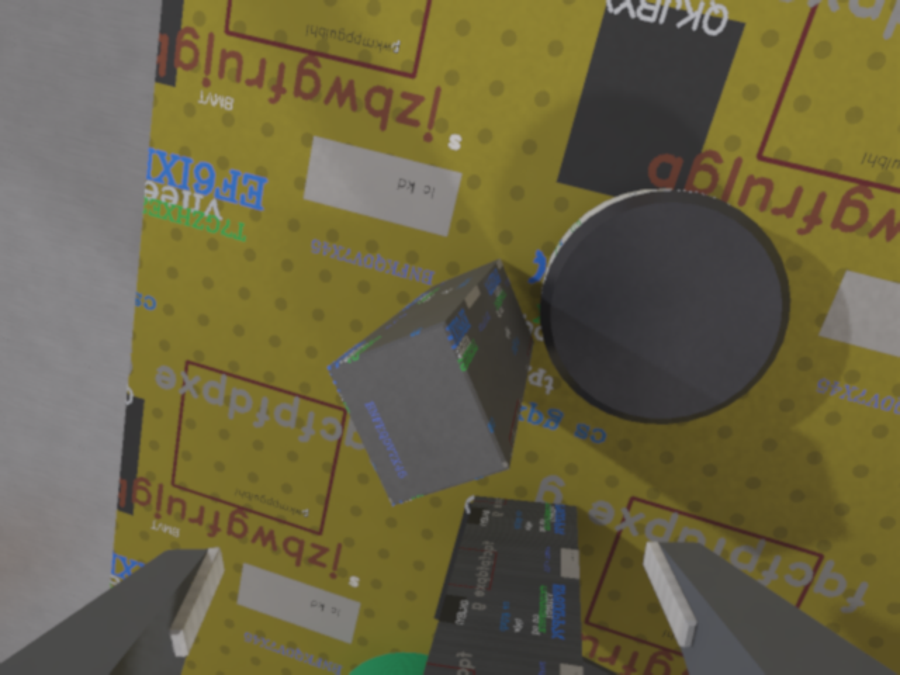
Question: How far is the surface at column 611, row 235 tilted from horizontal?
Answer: 0 deg.

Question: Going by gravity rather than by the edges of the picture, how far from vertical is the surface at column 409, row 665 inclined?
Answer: 0 deg.

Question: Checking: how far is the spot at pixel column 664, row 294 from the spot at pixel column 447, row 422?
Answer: 10.7 cm.

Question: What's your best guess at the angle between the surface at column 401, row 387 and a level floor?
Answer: 0 deg.

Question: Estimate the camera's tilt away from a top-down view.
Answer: 18 deg.

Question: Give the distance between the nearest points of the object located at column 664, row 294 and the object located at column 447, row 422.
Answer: 0.7 cm.

